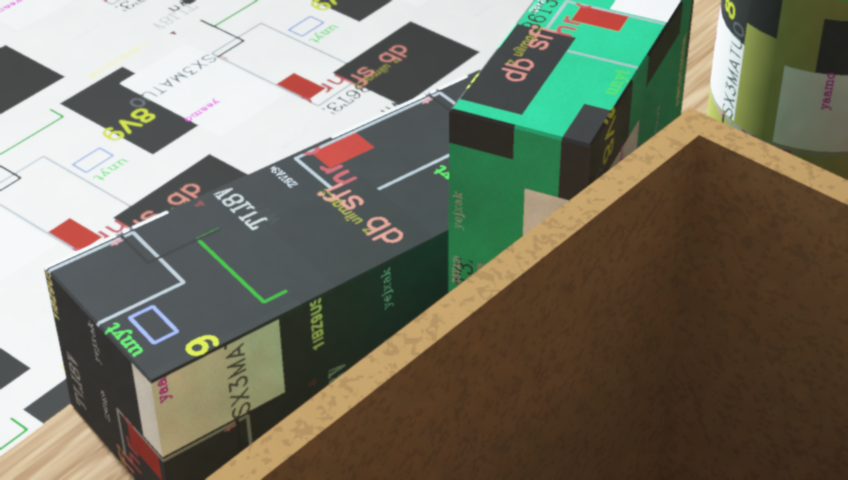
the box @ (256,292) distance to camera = 56 cm
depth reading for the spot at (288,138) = 205 cm
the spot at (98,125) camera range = 207 cm
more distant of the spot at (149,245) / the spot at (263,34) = the spot at (263,34)
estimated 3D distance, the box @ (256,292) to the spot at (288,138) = 150 cm
